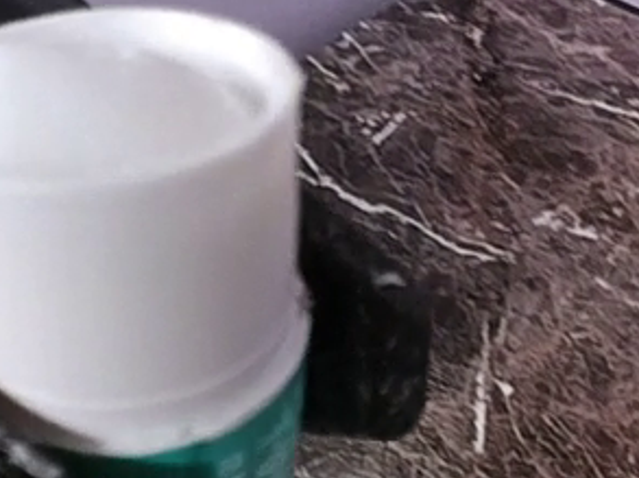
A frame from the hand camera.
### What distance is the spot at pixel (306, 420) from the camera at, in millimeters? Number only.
61

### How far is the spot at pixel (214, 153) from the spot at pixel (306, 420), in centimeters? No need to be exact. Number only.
3

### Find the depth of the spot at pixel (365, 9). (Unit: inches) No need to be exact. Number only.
29

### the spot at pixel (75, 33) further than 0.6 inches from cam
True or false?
True.

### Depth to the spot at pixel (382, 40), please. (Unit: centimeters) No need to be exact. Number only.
65

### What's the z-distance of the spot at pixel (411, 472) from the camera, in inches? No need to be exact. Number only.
15

